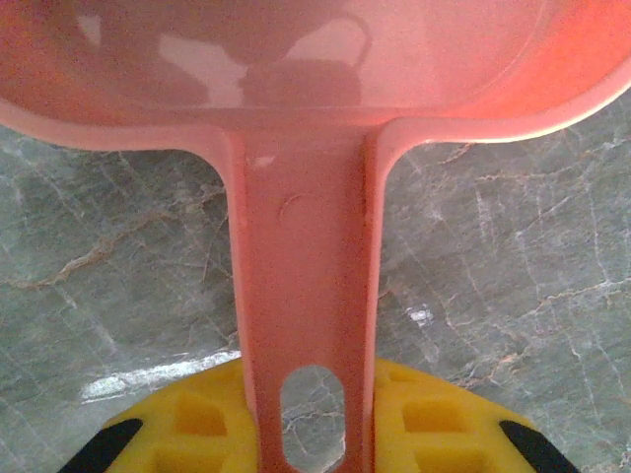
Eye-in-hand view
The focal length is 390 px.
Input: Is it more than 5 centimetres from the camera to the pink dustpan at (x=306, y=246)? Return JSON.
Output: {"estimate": true}
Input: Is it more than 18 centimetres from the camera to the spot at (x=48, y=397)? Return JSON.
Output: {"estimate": false}
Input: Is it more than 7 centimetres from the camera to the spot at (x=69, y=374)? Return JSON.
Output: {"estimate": true}
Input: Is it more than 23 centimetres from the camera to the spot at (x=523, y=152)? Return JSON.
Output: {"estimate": false}
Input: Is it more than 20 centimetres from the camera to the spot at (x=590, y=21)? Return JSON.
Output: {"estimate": false}
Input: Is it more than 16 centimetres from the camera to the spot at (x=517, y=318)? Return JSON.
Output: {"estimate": false}
